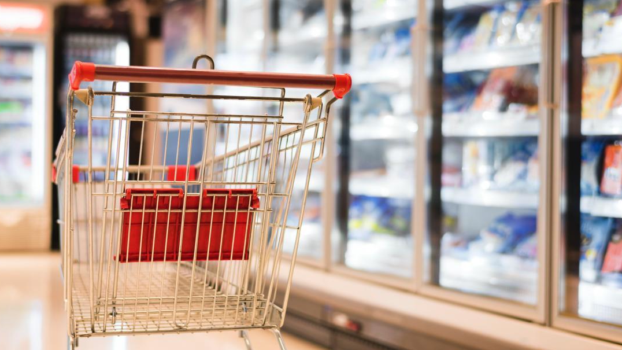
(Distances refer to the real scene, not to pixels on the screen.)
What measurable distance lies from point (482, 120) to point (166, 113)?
75.9 inches

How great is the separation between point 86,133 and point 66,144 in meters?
5.85

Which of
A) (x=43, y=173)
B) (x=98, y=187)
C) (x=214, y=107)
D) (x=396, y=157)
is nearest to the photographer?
(x=98, y=187)

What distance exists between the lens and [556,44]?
2608mm

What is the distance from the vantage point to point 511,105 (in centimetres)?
313

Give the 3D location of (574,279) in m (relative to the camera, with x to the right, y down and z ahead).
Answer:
(0.96, 0.38, 2.58)

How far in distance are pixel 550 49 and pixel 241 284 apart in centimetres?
155

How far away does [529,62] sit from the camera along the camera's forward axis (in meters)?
2.93

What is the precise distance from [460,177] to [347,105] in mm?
896

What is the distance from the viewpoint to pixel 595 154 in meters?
2.68

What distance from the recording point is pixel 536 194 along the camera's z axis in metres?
2.94

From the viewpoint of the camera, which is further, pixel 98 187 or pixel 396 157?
pixel 396 157

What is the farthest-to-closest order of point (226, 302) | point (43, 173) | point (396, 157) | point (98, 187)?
point (43, 173) → point (396, 157) → point (98, 187) → point (226, 302)

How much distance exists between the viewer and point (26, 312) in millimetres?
4043

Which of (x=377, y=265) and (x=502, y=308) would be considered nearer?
(x=502, y=308)

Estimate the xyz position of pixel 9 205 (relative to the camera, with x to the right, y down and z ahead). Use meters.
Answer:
(-2.90, 0.30, 6.73)

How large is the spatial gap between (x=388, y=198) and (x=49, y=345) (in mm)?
1965

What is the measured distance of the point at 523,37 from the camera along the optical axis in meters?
3.03

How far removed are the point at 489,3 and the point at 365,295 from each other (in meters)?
1.48

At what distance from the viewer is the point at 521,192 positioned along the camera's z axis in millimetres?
2992

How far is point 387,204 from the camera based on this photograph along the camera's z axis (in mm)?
4036

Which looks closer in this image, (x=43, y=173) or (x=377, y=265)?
(x=377, y=265)

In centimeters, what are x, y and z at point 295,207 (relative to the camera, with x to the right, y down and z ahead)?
(-11, 22, 479)
